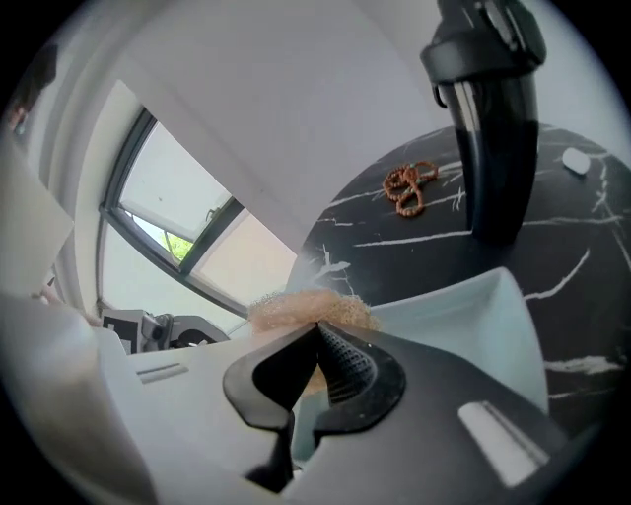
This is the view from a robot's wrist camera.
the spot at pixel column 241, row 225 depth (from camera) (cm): 97
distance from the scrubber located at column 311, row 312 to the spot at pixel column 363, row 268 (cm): 13
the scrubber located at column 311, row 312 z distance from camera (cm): 11
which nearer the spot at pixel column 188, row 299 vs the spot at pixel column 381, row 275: spot at pixel column 381, row 275
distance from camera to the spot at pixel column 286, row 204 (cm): 67
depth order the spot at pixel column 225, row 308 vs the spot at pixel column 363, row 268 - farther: spot at pixel column 225, row 308
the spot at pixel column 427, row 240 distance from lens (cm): 17
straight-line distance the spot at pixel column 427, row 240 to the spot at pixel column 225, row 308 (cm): 161
